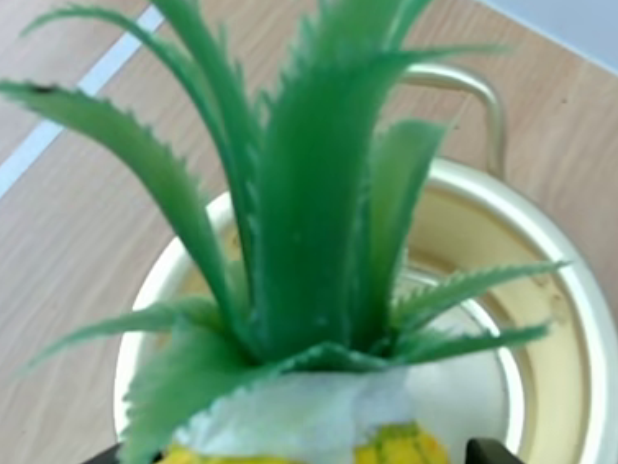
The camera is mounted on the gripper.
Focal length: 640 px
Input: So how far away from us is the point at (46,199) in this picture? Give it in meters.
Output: 0.325 meters.
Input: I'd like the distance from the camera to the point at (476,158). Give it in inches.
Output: 11.9 inches.
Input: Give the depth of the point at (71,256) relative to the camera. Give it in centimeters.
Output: 31.1 centimeters.
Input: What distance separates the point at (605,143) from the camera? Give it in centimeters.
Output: 29.5 centimeters.
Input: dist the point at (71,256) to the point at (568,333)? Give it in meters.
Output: 0.226 meters.
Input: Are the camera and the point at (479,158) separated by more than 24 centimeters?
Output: Yes.
